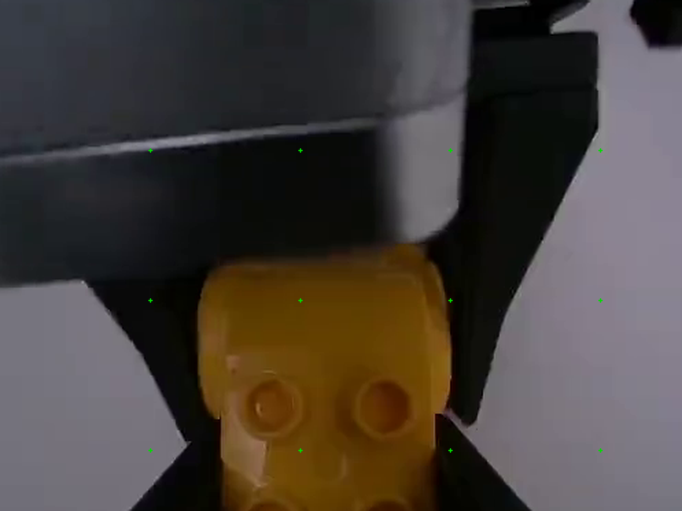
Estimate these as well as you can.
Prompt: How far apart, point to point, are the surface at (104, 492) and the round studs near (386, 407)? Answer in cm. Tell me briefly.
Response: About 9.9 centimetres, straight-line.

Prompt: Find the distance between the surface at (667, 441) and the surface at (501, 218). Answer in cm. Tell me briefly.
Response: roughly 8.8 centimetres

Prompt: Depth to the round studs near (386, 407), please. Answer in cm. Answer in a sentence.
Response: It's about 7.9 centimetres away.

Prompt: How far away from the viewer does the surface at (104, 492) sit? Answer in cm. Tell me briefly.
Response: Approximately 13.8 centimetres.

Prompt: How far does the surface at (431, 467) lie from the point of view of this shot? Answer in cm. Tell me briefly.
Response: Close to 7.8 centimetres.

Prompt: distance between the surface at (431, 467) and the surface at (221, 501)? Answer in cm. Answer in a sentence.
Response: I'd say 3.0 centimetres.

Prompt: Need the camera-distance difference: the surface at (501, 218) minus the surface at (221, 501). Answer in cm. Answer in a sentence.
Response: It's 2.0 centimetres farther away.

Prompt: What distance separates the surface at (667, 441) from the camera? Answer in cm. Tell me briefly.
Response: About 13.8 centimetres from the camera.

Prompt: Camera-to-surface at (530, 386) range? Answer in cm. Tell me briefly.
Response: 14.4 centimetres.

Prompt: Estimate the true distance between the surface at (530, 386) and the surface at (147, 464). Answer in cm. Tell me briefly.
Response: 10.3 centimetres or so.

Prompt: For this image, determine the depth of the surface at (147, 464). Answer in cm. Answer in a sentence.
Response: Its depth is about 14.0 centimetres.

